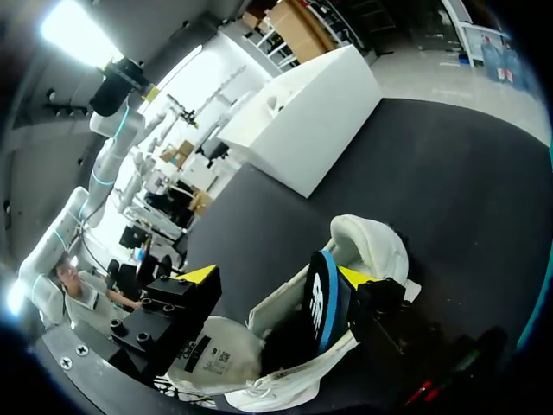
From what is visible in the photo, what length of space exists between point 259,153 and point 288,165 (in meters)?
0.051

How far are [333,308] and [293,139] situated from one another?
0.761 ft

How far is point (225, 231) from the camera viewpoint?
1.529ft

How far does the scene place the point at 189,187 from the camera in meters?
4.061

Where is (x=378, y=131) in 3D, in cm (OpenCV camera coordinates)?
(18.9, -13.2, 28.2)

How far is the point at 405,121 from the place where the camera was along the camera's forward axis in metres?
0.246

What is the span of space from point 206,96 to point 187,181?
6.952 ft

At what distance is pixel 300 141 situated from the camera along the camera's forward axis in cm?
26.8

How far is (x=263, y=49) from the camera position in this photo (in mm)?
3380

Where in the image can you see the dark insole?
(321, 298)

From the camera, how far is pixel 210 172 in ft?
11.382

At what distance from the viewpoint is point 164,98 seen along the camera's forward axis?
1.104 metres

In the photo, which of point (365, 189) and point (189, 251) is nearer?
point (365, 189)

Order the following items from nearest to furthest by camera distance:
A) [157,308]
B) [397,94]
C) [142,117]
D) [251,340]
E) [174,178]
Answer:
[157,308]
[251,340]
[142,117]
[397,94]
[174,178]

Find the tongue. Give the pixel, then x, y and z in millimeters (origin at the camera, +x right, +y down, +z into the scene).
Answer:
(212,350), at (-48, 108, 96)

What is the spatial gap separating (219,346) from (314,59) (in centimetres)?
53.5

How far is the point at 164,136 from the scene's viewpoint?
184.0 cm

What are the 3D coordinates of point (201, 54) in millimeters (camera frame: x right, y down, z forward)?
(-1827, -3607, 3075)

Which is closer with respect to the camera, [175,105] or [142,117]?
[142,117]
